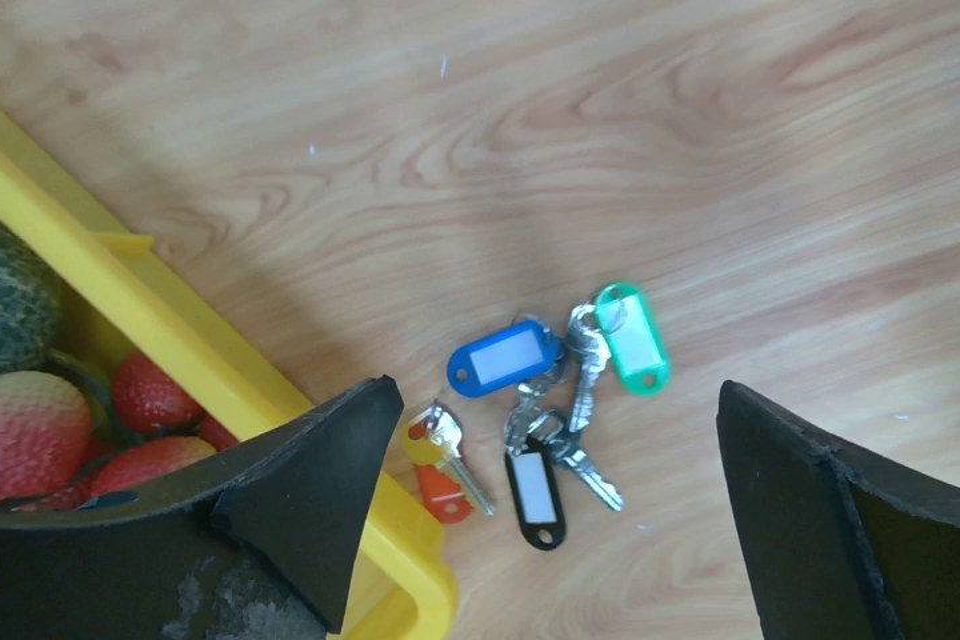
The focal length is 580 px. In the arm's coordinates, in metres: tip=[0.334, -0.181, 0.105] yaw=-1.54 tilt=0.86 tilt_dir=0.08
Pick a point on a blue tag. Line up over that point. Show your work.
Blue tag: at (510, 356)
Going straight down, the gripper lands at: (563, 361)
Offset right in the image ≈ -0.022 m
Offset up in the image ≈ 0.003 m
Image right, in the arm's axes = (cos(yaw), sin(yaw)) = (cos(-1.54), sin(-1.54)) = (0.031, -1.000)
Image up, in the arm's axes = (-sin(yaw), cos(yaw)) = (1.000, 0.031)
Move = offset right × image right + offset up × image up = -0.022 × (0.031, -1.000) + 0.003 × (1.000, 0.031) = (0.002, 0.022) m
Goal = tip + move = (0.334, -0.181) + (0.002, 0.022) = (0.336, -0.159) m
Length of the move = √(0.002² + 0.022²) = 0.022 m
Lined up to begin with (within 0.02 m)? 0.022 ≥ 0.02, so no
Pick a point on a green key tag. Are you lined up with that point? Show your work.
Green key tag: at (627, 323)
Going straight down, the gripper lands at: (563, 361)
Offset right in the image ≈ 0.026 m
Offset up in the image ≈ 0.016 m
Image right, in the arm's axes = (cos(yaw), sin(yaw)) = (cos(-1.54), sin(-1.54)) = (0.031, -1.000)
Image up, in the arm's axes = (-sin(yaw), cos(yaw)) = (1.000, 0.031)
Move = offset right × image right + offset up × image up = 0.026 × (0.031, -1.000) + 0.016 × (1.000, 0.031) = (0.017, -0.026) m
Goal = tip + move = (0.334, -0.181) + (0.017, -0.026) = (0.351, -0.207) m
Length of the move = √(0.017² + (-0.026)²) = 0.031 m
Lined up (within 0.02 m)? 0.031 ≥ 0.02, so no
